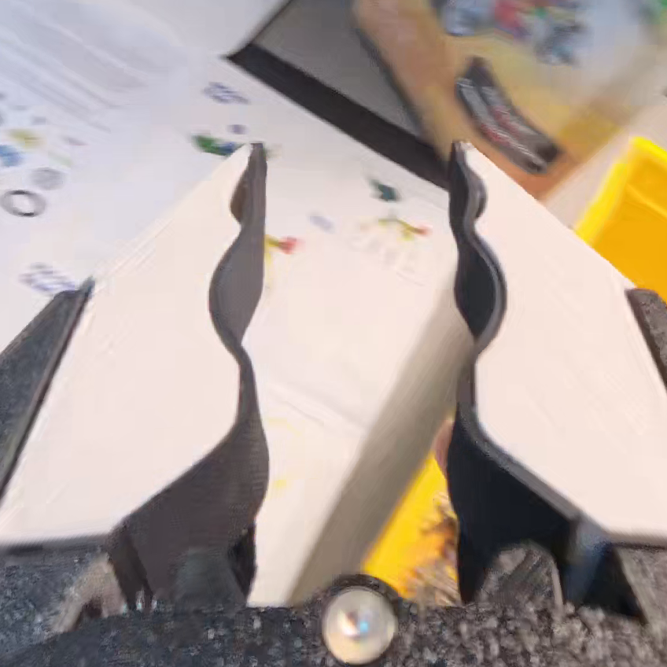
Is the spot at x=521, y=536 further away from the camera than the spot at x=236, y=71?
no

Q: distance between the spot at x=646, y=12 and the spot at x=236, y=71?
about 0.230 m

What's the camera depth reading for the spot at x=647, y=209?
about 0.291 m

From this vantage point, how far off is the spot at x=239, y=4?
about 0.373 m

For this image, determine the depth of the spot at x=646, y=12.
about 0.215 m

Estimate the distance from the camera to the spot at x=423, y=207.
about 0.354 m

